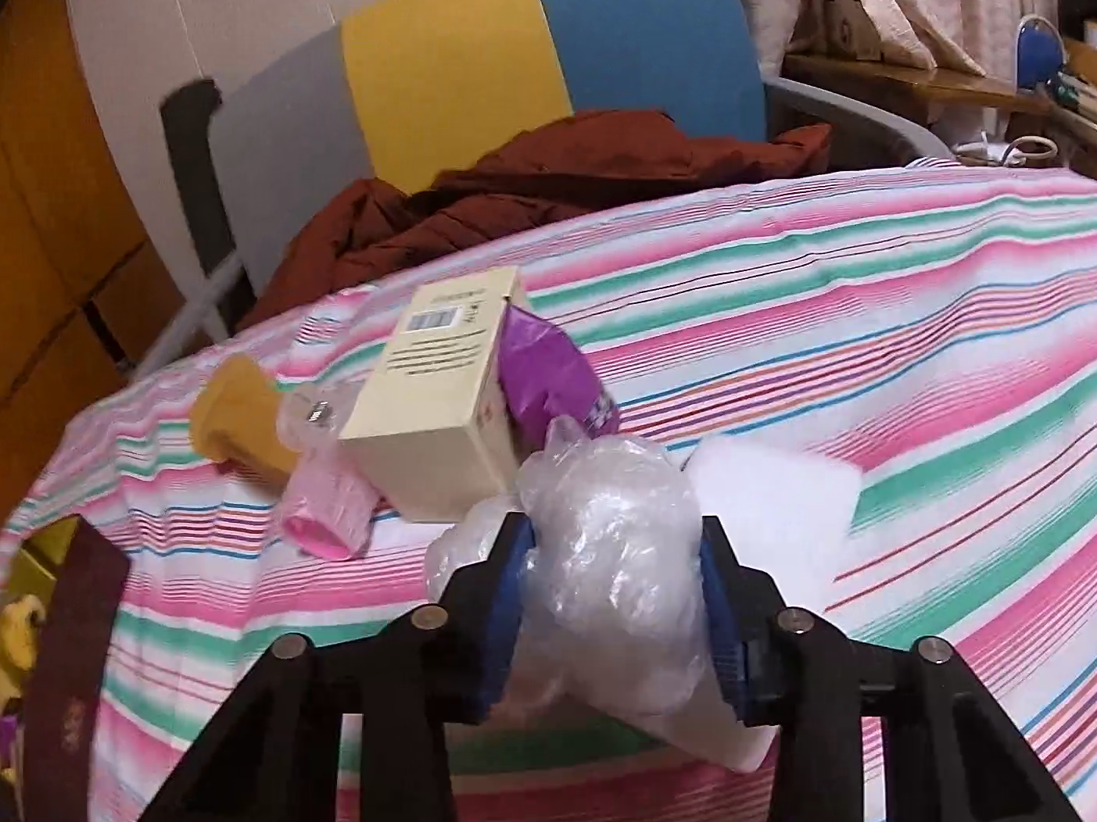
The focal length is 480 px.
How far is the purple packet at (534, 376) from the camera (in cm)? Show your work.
Actual size: about 3.0 cm
Edges: (500, 386), (589, 362)
Size in the image = sqrt((589 - 500)^2 + (386 - 362)^2) = 92 px
Depth = focal length * actual size / size in the image = 480 * 3.0 / 92 = 15.7 cm
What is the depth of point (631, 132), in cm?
43.2
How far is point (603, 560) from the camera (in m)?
0.098
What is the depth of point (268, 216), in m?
0.739
